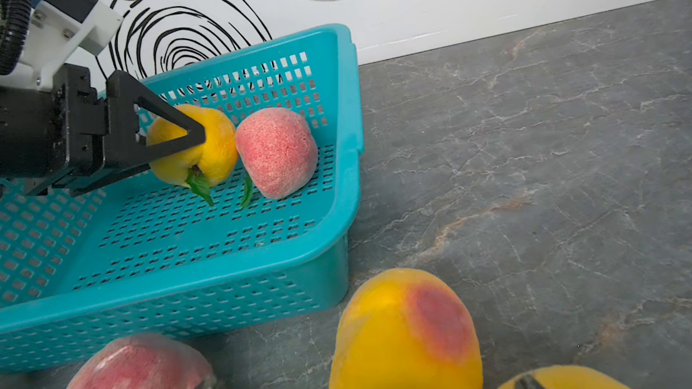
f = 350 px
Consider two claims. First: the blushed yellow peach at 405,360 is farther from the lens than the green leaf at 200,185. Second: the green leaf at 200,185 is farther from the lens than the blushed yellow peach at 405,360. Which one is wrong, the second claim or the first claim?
the first claim
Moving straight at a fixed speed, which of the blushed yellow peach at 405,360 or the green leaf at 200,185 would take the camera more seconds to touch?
the green leaf
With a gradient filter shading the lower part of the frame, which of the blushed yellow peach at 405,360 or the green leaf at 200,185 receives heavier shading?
the blushed yellow peach
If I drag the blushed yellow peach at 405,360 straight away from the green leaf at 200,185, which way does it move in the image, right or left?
right
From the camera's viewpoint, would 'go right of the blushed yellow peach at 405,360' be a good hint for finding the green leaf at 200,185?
no
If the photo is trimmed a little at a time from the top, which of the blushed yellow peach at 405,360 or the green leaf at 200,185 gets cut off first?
the green leaf
